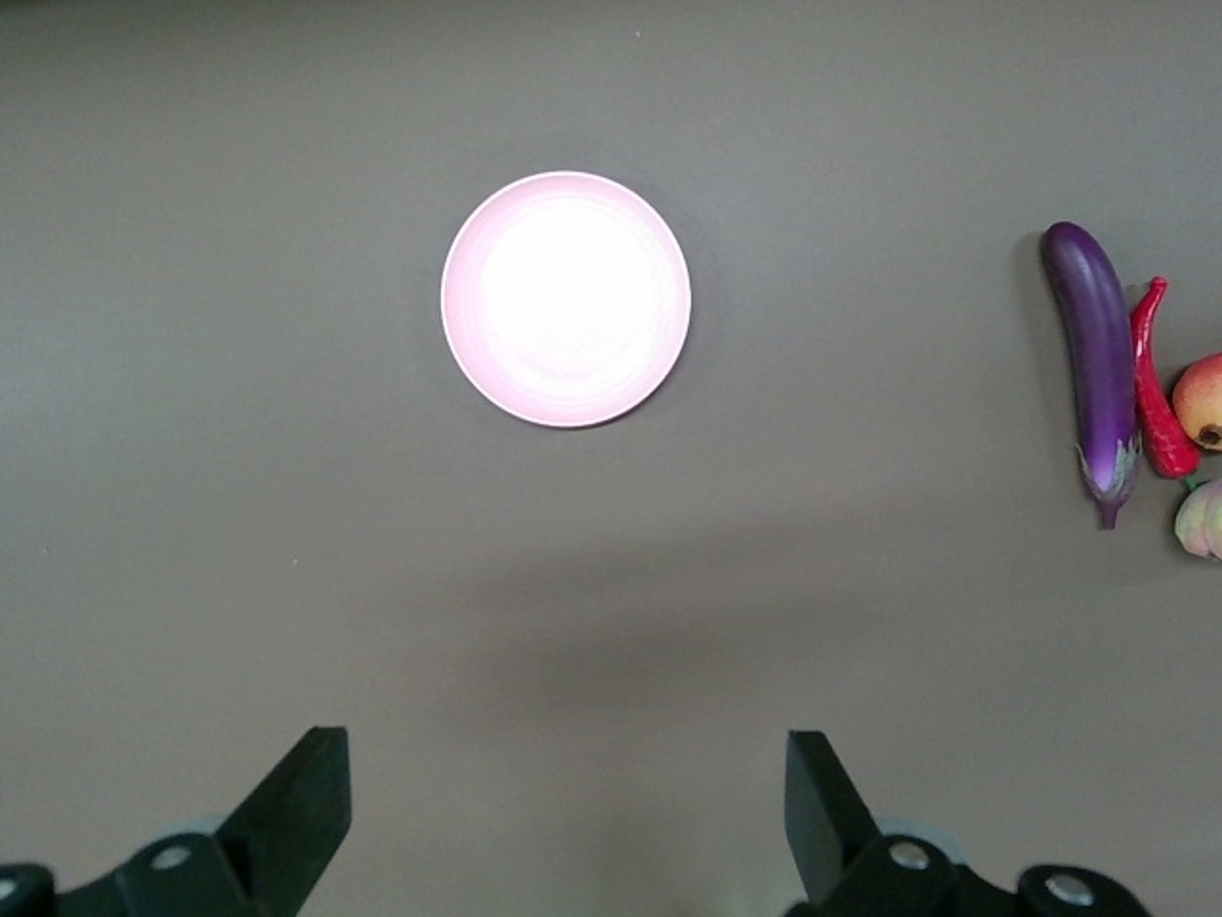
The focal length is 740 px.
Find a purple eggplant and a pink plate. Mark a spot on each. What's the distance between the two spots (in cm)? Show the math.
Purple eggplant: at (1079, 272), depth: about 55.4 cm
Pink plate: at (566, 291), depth: about 59.6 cm
Gap across the image: about 39.0 cm
Depth gap = 59.6 - 55.4 = 4.2 cm
Total distance = sqrt(gap across the image^2 + depth gap^2) = sqrt(39.0^2 + 4.2^2) = 39.2 cm
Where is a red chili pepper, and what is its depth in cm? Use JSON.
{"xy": [1173, 453], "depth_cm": 57.5}
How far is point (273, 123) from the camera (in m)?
0.59
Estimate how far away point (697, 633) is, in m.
0.64
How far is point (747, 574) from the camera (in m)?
0.63
